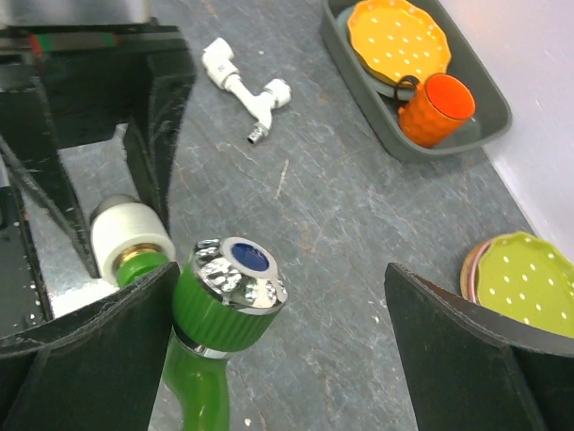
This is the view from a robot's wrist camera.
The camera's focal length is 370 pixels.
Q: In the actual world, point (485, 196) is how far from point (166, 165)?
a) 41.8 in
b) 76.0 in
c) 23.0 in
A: c
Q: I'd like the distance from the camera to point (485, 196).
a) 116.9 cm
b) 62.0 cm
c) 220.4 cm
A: b
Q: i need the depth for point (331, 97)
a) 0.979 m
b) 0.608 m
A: b
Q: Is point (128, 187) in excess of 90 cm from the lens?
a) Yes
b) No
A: b
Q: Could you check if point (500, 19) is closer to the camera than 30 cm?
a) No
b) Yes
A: a
